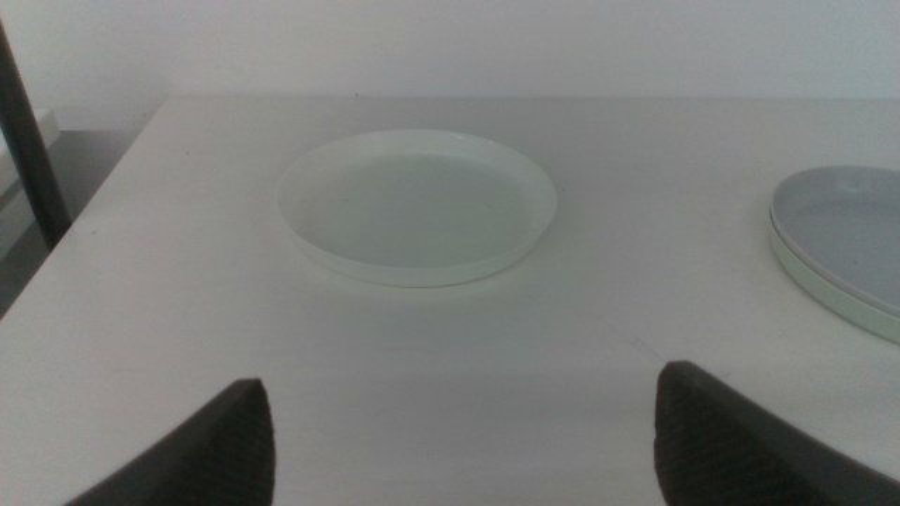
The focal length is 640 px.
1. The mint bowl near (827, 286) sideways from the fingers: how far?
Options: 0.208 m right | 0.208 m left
0.208 m right
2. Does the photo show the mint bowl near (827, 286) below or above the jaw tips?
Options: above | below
above
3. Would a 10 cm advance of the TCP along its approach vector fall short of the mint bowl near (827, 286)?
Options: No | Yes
Yes
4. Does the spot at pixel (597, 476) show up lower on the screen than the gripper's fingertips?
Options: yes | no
yes
